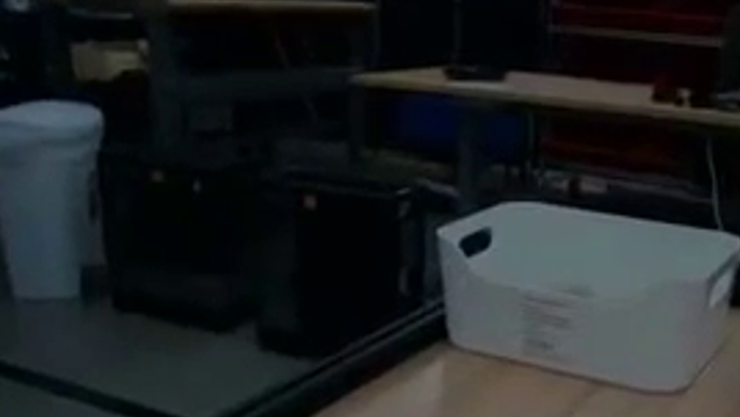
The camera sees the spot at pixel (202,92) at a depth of 374 centimetres.
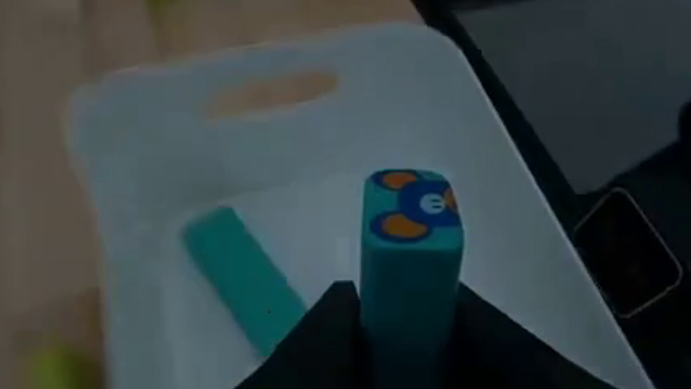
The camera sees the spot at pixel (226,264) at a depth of 22 centimetres.
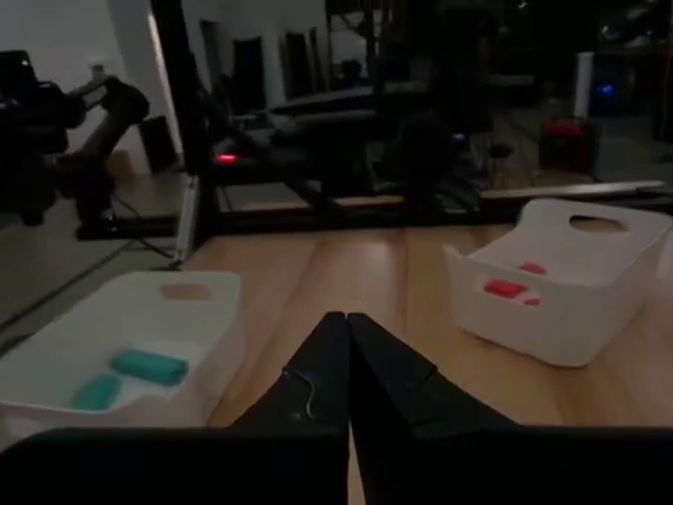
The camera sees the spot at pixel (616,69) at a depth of 464 centimetres.
